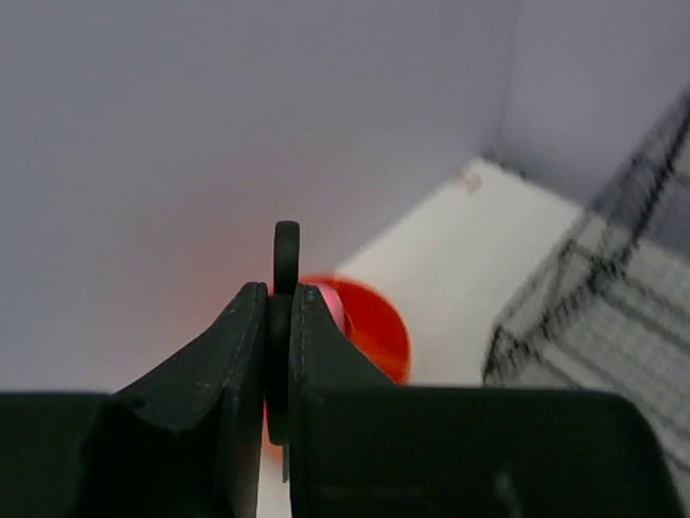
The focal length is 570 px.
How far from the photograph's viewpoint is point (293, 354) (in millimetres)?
93

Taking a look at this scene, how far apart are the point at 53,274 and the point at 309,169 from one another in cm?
23.6

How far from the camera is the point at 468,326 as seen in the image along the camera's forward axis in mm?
570

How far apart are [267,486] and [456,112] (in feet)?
1.437

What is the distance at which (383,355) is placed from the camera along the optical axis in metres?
0.485

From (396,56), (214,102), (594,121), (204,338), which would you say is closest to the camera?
(204,338)

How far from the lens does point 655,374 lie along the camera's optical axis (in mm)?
525

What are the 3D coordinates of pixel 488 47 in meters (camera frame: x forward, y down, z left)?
(0.629, -0.234, -0.158)

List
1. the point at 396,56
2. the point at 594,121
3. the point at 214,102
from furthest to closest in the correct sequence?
the point at 594,121 → the point at 396,56 → the point at 214,102

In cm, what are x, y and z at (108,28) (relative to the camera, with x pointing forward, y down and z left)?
(32.1, -13.7, 14.0)

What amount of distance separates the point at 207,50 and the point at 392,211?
324 millimetres

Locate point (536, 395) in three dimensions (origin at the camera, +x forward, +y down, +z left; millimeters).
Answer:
(35, 8, -11)

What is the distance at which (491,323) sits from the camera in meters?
0.572

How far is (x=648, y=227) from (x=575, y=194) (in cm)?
10.3

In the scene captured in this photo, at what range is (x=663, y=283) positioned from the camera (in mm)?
597

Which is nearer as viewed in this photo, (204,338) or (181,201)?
(204,338)

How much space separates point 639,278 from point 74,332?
0.537m

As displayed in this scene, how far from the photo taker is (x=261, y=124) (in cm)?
44.6

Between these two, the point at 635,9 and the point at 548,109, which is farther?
the point at 548,109

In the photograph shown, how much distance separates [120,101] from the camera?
0.350 meters

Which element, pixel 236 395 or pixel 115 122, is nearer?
pixel 236 395

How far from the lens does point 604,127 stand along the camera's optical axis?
0.651m

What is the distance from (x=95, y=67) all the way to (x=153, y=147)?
2.79 inches
